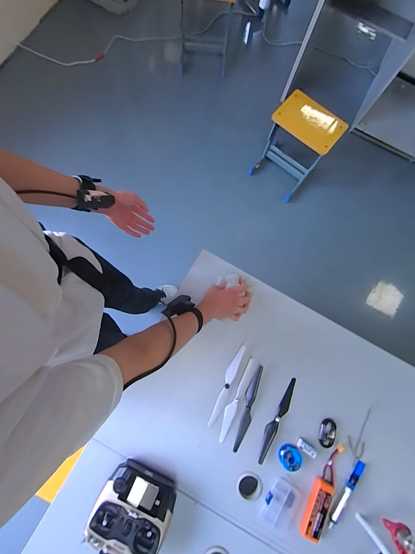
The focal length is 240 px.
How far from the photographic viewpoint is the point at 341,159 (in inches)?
68.00

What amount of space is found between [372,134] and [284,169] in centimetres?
67.2

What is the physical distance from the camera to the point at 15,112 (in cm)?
168.4

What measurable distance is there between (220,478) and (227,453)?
0.195 ft

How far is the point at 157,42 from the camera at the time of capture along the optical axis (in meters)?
1.874

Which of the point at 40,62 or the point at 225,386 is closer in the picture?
the point at 225,386

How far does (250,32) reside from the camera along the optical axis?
6.747ft

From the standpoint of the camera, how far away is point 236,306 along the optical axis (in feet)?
2.247

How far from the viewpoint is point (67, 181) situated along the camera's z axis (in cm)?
47.5

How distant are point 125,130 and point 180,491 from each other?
2.241 meters

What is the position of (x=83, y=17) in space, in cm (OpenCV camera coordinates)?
(-85.4, -177.9, 170.1)

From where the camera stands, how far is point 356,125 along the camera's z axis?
1703 mm

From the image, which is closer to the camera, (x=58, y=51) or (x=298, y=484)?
(x=298, y=484)

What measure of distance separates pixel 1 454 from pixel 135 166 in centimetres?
214.6

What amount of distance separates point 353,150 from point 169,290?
1.579 meters

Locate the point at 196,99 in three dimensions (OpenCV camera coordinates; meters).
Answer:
(-0.093, -1.448, 2.029)

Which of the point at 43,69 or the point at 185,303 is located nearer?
the point at 185,303

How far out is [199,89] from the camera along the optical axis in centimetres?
199.0

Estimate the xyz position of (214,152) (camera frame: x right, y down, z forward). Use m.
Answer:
(0.056, -1.041, 2.066)

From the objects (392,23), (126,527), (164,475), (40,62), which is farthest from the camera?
(40,62)

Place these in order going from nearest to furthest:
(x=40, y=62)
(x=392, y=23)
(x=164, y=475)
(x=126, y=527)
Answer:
(x=126, y=527) → (x=164, y=475) → (x=392, y=23) → (x=40, y=62)

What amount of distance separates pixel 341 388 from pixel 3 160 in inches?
36.19

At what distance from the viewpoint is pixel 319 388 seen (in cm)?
69.8
